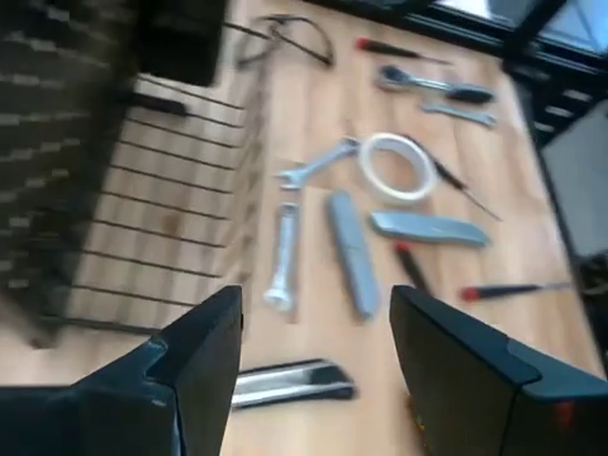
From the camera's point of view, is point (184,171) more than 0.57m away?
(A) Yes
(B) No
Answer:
B
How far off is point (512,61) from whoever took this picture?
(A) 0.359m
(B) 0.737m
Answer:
B
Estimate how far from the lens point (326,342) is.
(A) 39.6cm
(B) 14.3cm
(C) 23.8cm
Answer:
A
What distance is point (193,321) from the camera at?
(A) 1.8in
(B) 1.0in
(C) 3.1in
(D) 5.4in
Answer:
C
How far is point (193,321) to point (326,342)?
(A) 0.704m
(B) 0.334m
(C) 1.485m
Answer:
B
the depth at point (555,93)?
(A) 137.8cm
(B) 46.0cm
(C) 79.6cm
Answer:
C
